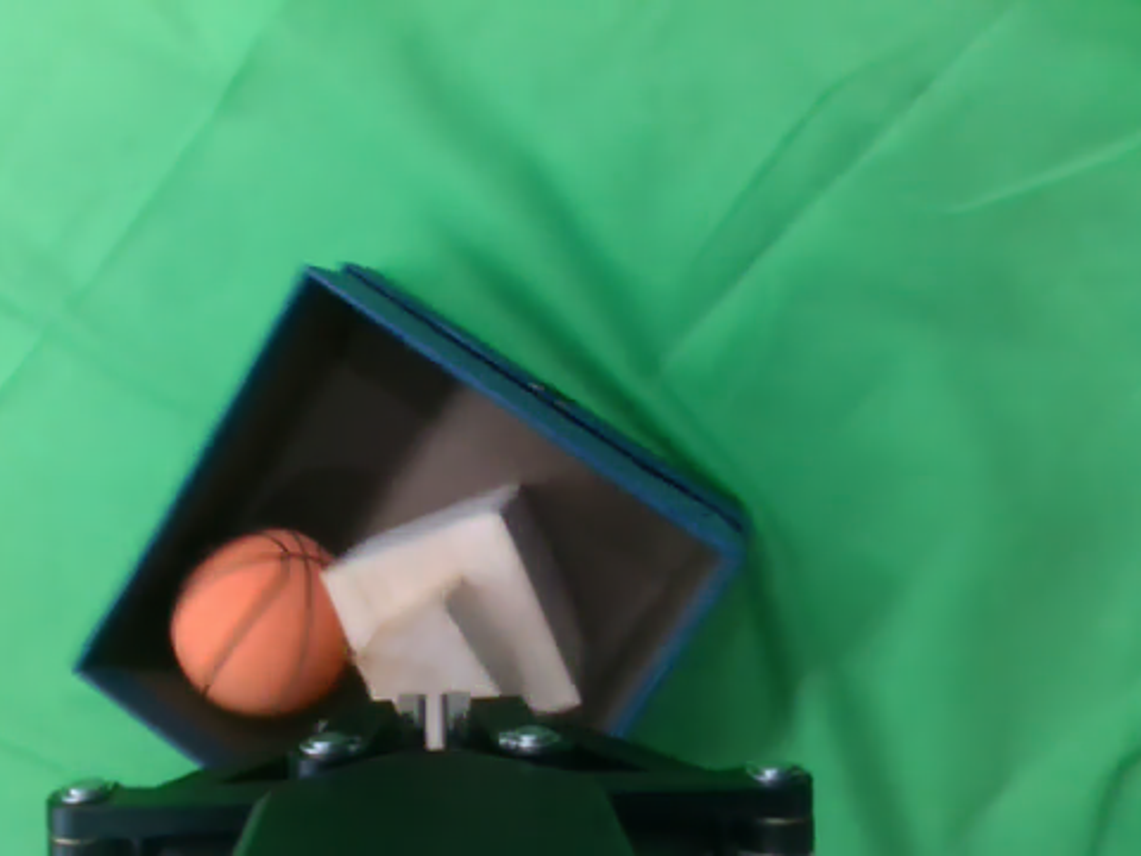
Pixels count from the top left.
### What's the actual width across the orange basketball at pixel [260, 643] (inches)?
Best guess: 2.0 in.

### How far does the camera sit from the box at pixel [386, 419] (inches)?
It's 14.8 in away.

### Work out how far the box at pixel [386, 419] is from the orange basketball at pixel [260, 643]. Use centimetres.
9.1 cm

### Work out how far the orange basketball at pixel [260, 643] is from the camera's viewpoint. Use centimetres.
The depth is 32.9 cm.

